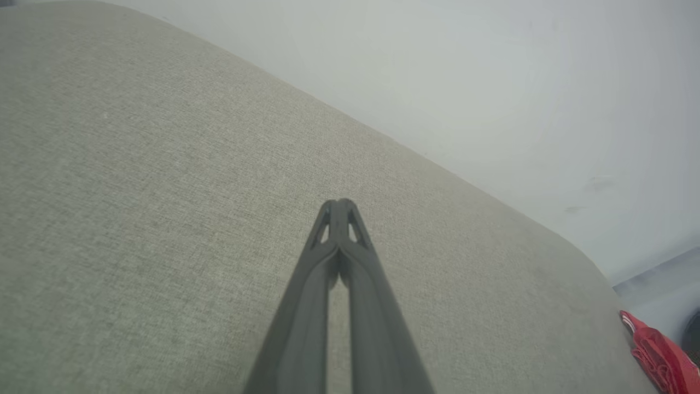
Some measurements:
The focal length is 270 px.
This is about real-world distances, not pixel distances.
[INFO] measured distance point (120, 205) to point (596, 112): 0.845 meters
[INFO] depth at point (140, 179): 0.186 meters
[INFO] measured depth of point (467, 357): 0.222 meters
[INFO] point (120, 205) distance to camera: 0.167 meters
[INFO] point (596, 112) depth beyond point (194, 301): 0.431 meters
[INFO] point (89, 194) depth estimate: 0.163 meters
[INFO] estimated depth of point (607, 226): 0.790 meters
